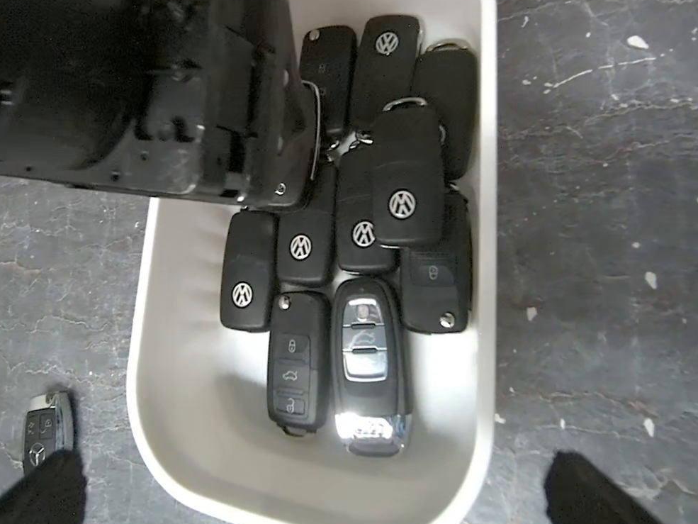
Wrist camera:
the black VW car key at (x=363, y=257) lateral position vs fingertips = Right: 0.019 meters
end effector to the black VW car key at (x=363, y=257) axial = 0.142 meters
